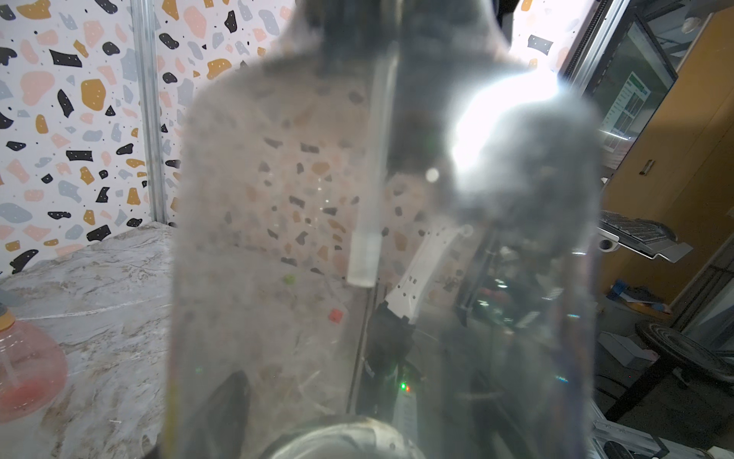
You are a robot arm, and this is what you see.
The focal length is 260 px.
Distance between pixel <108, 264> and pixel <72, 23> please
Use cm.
48.3
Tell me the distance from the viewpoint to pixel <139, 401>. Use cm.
38.8
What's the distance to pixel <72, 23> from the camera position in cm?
53.7
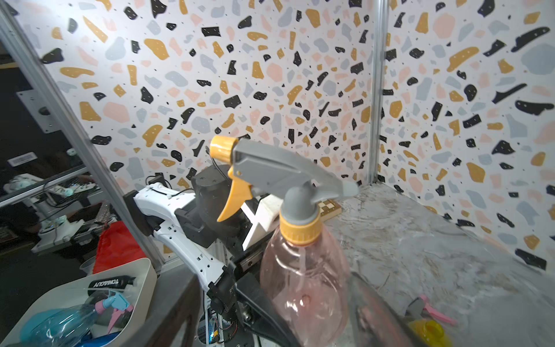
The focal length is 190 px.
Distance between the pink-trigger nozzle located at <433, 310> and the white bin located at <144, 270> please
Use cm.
86.0
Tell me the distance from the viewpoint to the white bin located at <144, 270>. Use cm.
68.0
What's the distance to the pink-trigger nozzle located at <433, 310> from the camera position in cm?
46.0
